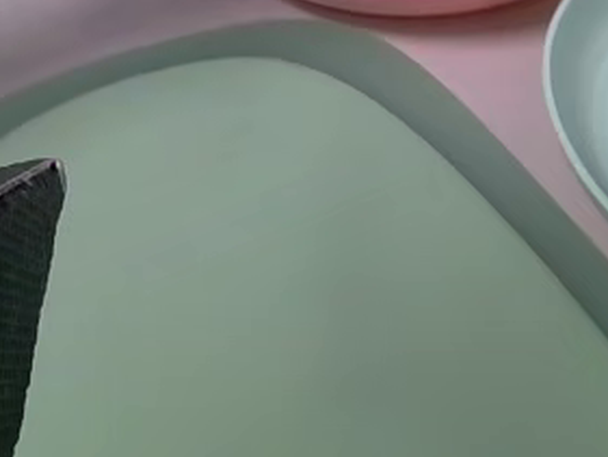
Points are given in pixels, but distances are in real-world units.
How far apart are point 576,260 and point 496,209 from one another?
27 mm

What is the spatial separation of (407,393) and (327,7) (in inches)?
6.41

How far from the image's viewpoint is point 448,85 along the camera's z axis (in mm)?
291

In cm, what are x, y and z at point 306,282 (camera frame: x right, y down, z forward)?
(0.0, 1.5, 24.6)

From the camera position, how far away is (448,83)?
29.2 centimetres

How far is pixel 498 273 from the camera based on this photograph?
0.794 feet

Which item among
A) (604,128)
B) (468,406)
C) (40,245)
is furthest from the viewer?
(604,128)

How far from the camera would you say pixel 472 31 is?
0.308 meters

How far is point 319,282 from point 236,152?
58mm

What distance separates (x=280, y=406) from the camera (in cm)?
22.2

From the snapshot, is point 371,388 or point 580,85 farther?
point 580,85

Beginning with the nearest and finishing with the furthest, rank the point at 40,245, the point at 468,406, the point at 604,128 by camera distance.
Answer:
the point at 40,245
the point at 468,406
the point at 604,128

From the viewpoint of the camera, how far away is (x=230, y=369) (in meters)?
0.230

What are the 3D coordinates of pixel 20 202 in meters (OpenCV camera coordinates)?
(-0.029, -0.003, 0.087)

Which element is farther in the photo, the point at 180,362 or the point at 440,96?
the point at 440,96

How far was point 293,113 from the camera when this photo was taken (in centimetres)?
28.7

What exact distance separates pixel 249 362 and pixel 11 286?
0.492 feet

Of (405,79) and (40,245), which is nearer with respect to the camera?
(40,245)

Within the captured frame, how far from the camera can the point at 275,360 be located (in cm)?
23.1

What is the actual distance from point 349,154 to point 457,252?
0.050 m

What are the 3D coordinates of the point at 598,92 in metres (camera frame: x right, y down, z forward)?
(0.096, -0.045, 0.279)

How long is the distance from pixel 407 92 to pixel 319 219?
61 millimetres

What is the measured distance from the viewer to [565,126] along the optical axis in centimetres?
25.9
